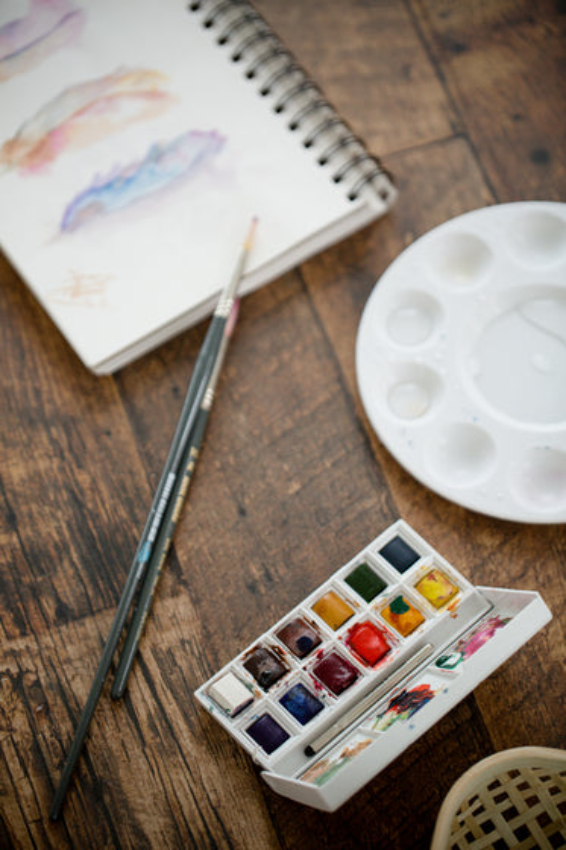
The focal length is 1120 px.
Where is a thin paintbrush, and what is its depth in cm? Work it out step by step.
Pixel: (154, 515)
Opposite edges: (53, 815), (254, 219)
Apparent size = sqrt((254 - 53)^2 + (815 - 219)^2) = 629 px
True size ≈ 31.6 cm
Distance from the camera = focal length * true size / apparent size = 1120 * 31.6 / 629 = 56.3 cm
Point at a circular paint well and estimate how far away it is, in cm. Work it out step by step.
Pixel: (462, 454)
Opposite edges: (428, 456), (495, 453)
Apparent size = sqrt((495 - 428)^2 + (456 - 453)^2) = 67 px
True size ≈ 3.3 cm
Distance from the camera = focal length * true size / apparent size = 1120 * 3.3 / 67 = 55.2 cm
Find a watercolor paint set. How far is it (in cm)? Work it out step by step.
Pixel: (366, 668)
Opposite edges: (245, 747), (536, 592)
Apparent size = sqrt((536 - 245)^2 + (747 - 592)^2) = 330 px
True size ≈ 15.2 cm
Distance from the camera = focal length * true size / apparent size = 1120 * 15.2 / 330 = 51.6 cm
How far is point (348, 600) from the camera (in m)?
0.53
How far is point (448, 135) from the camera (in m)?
0.60
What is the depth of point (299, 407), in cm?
57.6
